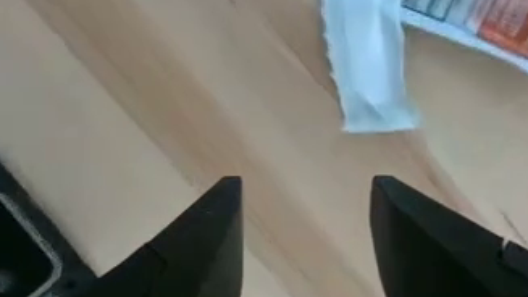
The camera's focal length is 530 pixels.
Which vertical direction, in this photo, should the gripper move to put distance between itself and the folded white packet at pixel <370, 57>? Down.
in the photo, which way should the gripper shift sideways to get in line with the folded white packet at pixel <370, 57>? Right.
